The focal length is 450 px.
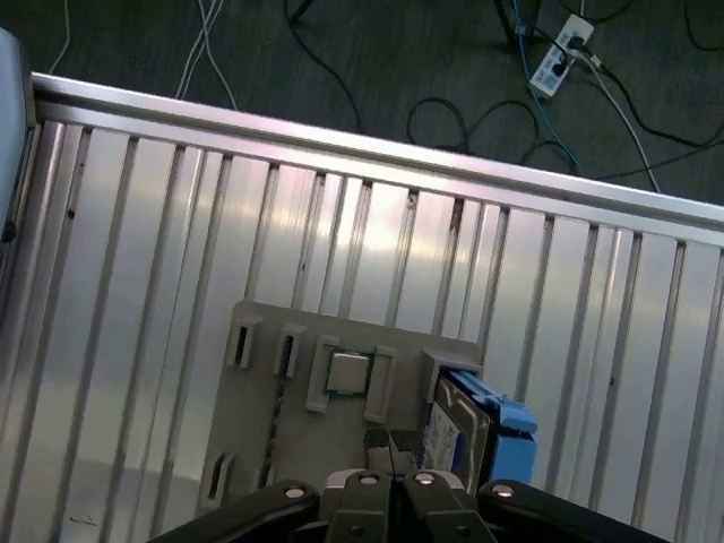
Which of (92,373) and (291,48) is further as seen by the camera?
(291,48)

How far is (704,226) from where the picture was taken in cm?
39.4

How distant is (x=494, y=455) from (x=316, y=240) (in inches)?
8.80

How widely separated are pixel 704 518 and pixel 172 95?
1.370 metres

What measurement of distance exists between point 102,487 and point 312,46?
119.2 cm

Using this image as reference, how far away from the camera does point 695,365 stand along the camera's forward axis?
1.269 feet

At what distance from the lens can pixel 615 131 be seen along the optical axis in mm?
1261

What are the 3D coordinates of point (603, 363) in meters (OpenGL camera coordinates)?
(0.211, -0.075, -0.384)

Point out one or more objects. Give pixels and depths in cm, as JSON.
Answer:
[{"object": "power strip", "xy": [557, 59], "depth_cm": 122.8}, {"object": "dark floor", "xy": [137, 51], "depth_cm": 123.1}]

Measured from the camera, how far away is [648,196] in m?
0.387

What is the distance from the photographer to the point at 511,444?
0.217 meters

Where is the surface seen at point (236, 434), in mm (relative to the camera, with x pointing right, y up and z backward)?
(-99, -129, -363)

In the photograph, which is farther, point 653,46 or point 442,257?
point 653,46

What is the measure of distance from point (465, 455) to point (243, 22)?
1.332m

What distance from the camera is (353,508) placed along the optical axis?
9.7 centimetres

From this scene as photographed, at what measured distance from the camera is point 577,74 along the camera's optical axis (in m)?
1.256

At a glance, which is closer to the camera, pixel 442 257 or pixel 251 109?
pixel 442 257

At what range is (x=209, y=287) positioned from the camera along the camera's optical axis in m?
0.374
